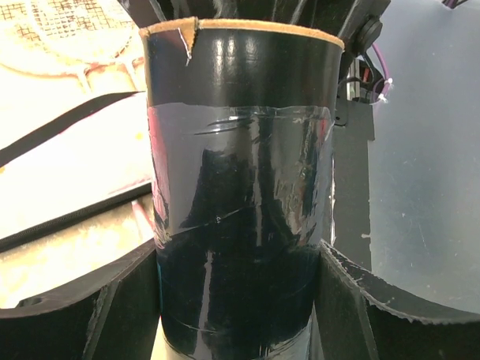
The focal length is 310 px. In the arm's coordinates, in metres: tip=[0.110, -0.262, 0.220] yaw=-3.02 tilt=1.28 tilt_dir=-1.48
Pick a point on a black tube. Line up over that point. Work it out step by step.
Black tube: pixel (241, 91)
Going straight down, the gripper lands at: (239, 242)
Offset right in the picture ≈ -0.006 m
Offset up in the picture ≈ 0.017 m
Picture right, in the arm's axes = (cos(yaw), sin(yaw)) = (cos(-3.02), sin(-3.02)) = (-0.993, -0.121)
Picture up, in the arm's axes = (-sin(yaw), cos(yaw)) = (0.121, -0.993)
Move = offset right × picture right + offset up × picture up = -0.006 × (-0.993, -0.121) + 0.017 × (0.121, -0.993) = (0.008, -0.016) m
Goal = tip + move = (0.110, -0.262) + (0.008, -0.016) = (0.118, -0.278) m
Length of the move = √(0.008² + (-0.016)²) = 0.018 m
Lined up already (within 0.02 m)? 0.018 < 0.02, so yes
